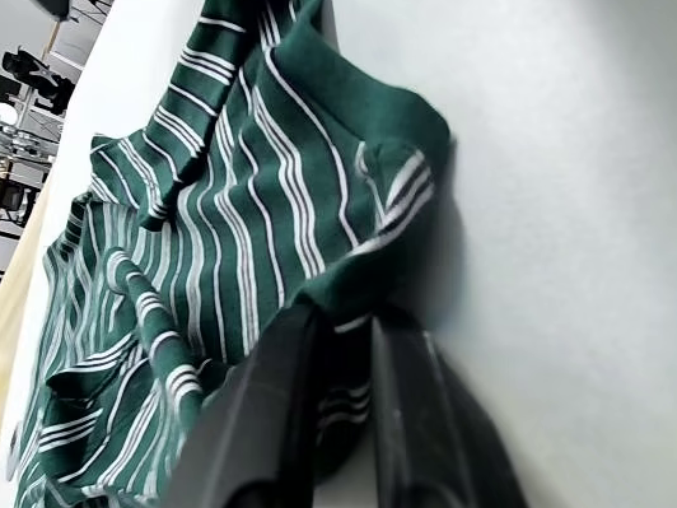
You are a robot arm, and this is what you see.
Checking pixel <592, 346> against pixel <242, 268>, the one with less depth is pixel <592, 346>.
The depth of pixel <541, 292> is 8 cm.
From where the picture was taken, pixel <89, 225> is about 29 cm away.
Compared with pixel <591, 252>, pixel <116, 448> is farther from the lens by 9 cm.
The Euclidean distance from pixel <242, 268> to pixel <234, 196> measures 3 cm.
From pixel <116, 448> to pixel <592, 346> it is 19 cm.
Pixel <234, 196> has a depth from the camera of 15 cm.
